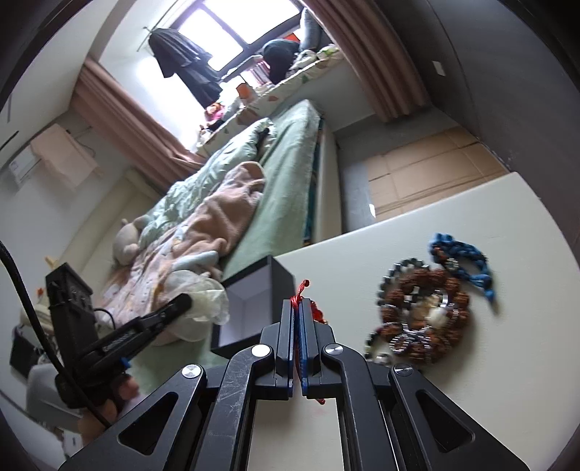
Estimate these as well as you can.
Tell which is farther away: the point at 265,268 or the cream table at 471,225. The point at 265,268.
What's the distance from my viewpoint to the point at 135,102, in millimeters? Approx. 1307 millimeters.
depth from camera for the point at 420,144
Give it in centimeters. Approx. 99.2 centimeters.
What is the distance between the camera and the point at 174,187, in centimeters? Approx. 126.5 centimeters.
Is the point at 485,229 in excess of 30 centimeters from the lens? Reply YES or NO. NO.
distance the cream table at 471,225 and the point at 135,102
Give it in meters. Approx. 2.376 meters.
